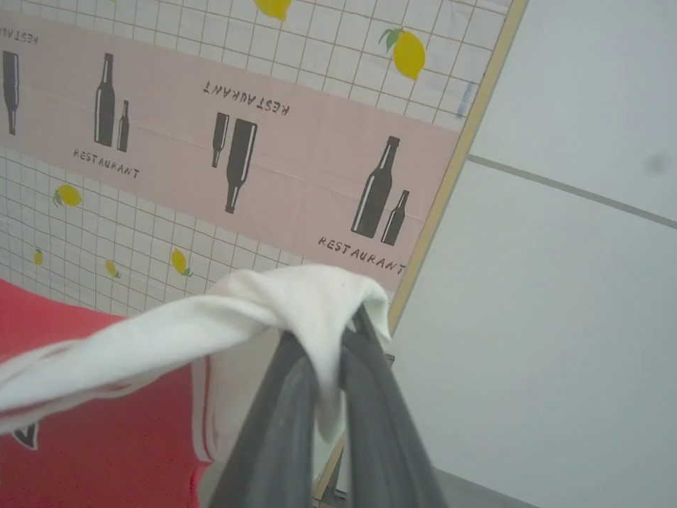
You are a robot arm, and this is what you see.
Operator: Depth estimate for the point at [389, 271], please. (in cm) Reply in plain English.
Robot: Somewhere near 68.3 cm.
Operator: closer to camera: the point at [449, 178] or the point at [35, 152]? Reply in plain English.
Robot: Looks like the point at [449, 178].
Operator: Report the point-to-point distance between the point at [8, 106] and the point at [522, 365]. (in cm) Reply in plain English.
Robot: They're about 138.7 cm apart.
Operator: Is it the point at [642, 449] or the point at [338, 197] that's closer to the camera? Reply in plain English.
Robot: The point at [338, 197] is nearer.
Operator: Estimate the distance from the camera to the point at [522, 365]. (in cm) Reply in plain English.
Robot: About 87.4 cm.
